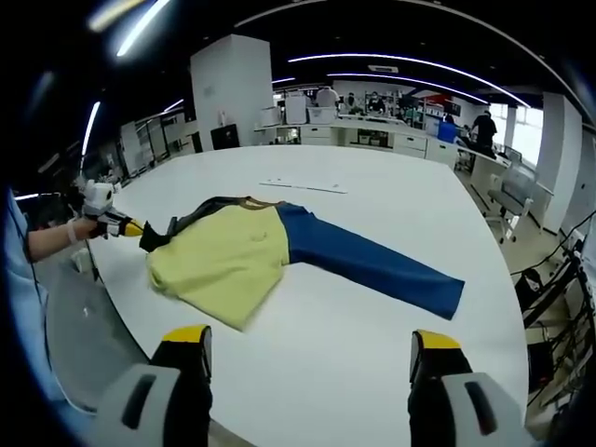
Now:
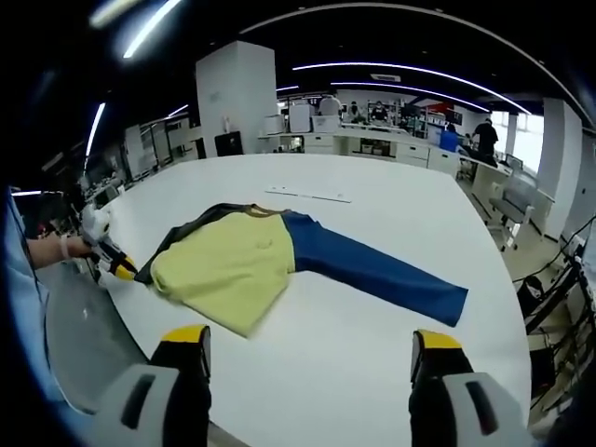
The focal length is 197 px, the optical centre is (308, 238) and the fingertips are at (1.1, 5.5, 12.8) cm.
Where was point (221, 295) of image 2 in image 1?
[215, 289]
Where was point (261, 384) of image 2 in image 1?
[256, 377]
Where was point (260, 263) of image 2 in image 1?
[254, 255]
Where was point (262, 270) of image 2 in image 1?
[256, 263]
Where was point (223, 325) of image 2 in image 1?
[217, 319]
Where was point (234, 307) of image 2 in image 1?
[228, 300]
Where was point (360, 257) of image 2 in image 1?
[355, 248]
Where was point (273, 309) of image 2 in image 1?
[267, 302]
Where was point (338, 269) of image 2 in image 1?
[333, 261]
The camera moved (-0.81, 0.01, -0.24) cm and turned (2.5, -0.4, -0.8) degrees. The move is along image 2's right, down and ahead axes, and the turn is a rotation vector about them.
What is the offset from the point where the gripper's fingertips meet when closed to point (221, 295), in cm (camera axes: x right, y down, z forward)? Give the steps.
Same point in image 1: (215, 289)
Lens distortion: small
Without the rotation = (215, 289) rotated by (-2.5, 0.4, 0.8) degrees = (215, 297)
Disparity in x = 215 - 221 = -6 px, too small to triangulate
Depth by eye ≈ 29.0 cm
Right of the camera ≈ -14.2 cm
Down from the camera ≈ 9.3 cm
From the fingertips = (right, down, depth) - fingertips = (-14.2, 9.3, 29.0) - (1.1, 5.5, 12.8) = (-15.3, 3.8, 16.2) cm
If I closed now, would that point be between the fingertips? no
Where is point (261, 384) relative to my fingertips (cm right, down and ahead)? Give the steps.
Same point in image 1: (256, 377)
Lens distortion: too large to triangulate
Depth by eye ≈ 18.5 cm
Right of the camera ≈ -5.7 cm
Down from the camera ≈ 17.6 cm
From the fingertips = (right, down, depth) - fingertips = (-5.7, 17.6, 18.5) - (1.1, 5.5, 12.8) = (-6.8, 12.1, 5.7) cm
If I closed now, would that point be between the fingertips? no
